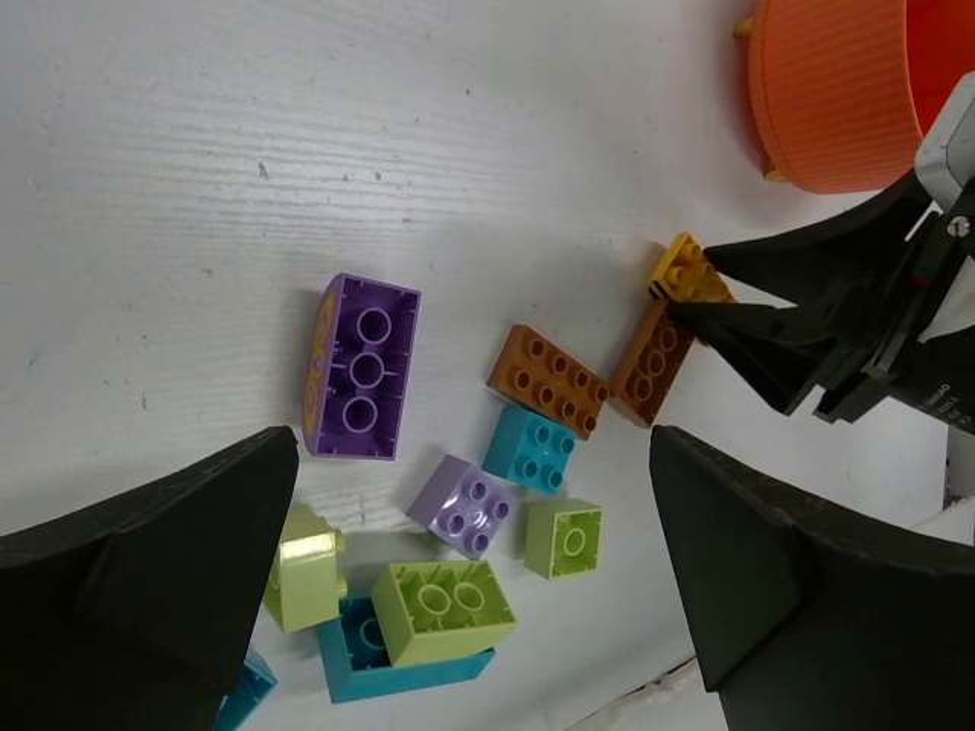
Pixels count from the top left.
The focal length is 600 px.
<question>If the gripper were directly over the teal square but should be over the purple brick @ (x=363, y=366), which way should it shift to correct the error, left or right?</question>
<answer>Left</answer>
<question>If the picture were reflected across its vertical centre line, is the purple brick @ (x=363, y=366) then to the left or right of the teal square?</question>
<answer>Right</answer>
